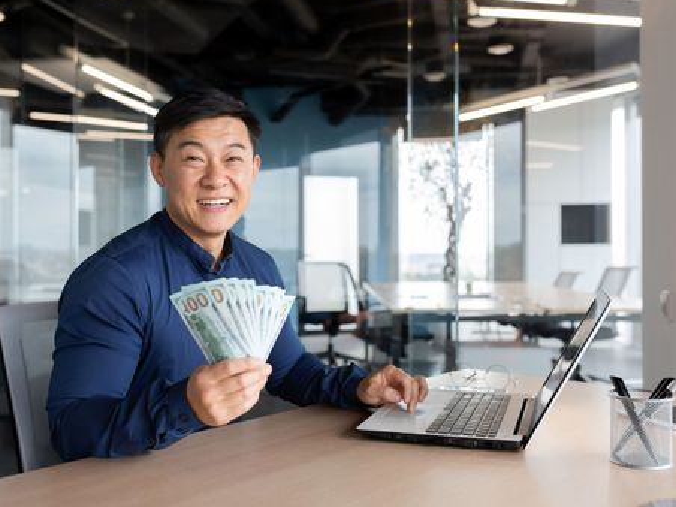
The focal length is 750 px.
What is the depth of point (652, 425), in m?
1.189
